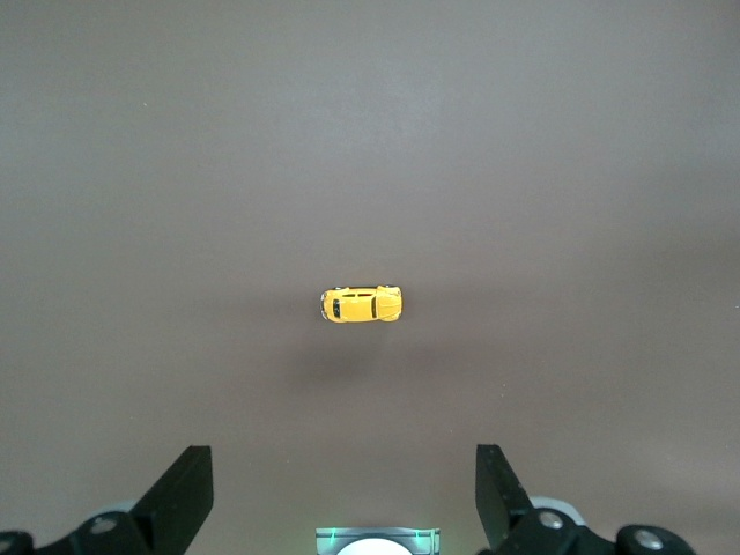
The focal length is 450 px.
### how far left-right is the yellow beetle car at (371, 303) relative to the hand
Answer in centimetres.
Should be 0.7 cm to the right.

### What's the depth to the yellow beetle car at (371, 303), in centimetres?
The yellow beetle car at (371, 303) sits about 59.1 cm away.

